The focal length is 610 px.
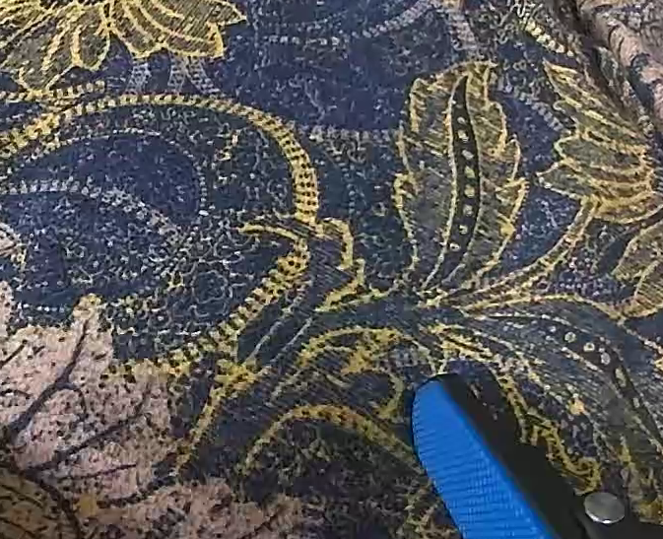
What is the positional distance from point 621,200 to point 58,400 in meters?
0.14

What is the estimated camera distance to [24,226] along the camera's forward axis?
0.11 meters

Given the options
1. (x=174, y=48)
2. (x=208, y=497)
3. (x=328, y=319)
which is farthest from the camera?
(x=174, y=48)

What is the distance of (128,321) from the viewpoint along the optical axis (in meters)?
0.11

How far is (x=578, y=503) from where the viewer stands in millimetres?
79

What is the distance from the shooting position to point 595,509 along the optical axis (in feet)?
0.26

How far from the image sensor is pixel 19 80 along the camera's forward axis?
13.0cm

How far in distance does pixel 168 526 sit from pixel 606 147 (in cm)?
14.0

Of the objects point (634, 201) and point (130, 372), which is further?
point (634, 201)

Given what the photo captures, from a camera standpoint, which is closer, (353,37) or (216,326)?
(216,326)

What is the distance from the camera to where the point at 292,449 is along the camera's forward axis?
103 mm

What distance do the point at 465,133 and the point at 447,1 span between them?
0.04 m

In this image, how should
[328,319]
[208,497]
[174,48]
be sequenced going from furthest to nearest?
[174,48], [328,319], [208,497]

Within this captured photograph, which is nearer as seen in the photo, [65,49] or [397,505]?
[397,505]

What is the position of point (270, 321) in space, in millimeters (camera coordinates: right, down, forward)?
(-11, 10, 113)

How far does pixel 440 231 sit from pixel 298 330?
1.60 inches

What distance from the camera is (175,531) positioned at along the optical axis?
9.0 centimetres

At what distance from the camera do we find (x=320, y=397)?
0.11 m

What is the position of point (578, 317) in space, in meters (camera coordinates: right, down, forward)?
(0.058, 0.012, 0.132)

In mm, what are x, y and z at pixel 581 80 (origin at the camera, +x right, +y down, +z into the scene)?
(75, -51, 160)

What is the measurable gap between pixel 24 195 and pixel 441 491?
0.10 meters

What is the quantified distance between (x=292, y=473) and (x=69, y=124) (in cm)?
9.0

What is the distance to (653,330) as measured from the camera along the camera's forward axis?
0.13m
